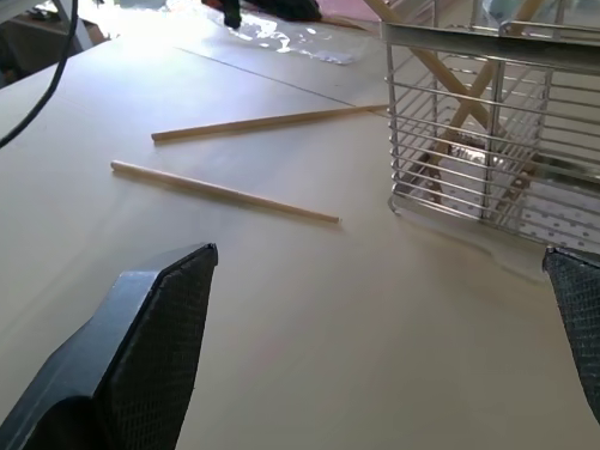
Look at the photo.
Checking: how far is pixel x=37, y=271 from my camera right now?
35.8 cm

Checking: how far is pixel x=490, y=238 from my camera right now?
30.0 cm

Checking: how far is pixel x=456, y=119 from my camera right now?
28.7 cm

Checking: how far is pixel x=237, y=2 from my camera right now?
41.2 cm

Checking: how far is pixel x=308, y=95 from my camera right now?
48.4 cm

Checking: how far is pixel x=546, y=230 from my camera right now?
29.4 cm

